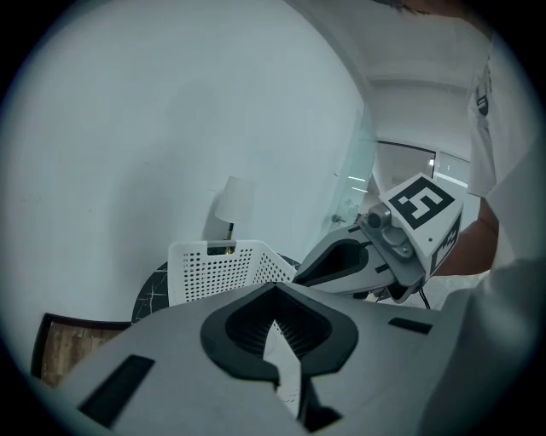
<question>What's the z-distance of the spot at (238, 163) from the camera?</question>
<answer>58.6 cm</answer>
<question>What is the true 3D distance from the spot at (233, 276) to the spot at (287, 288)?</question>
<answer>32.8 cm</answer>
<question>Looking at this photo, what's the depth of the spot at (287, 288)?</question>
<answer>9.6 cm</answer>
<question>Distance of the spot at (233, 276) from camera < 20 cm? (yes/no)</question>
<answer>no</answer>
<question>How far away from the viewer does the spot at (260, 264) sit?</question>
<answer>38.9 cm</answer>
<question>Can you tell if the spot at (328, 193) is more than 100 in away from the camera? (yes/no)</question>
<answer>no</answer>
